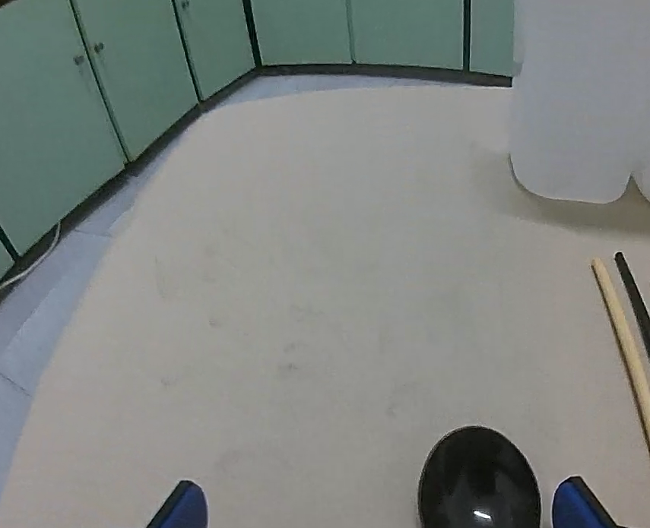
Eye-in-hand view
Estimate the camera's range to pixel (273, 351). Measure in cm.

17.7 cm

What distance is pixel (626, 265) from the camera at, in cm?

18.2 cm

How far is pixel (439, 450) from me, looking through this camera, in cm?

12.0 cm

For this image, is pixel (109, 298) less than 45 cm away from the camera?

Yes

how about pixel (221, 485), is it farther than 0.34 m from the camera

No

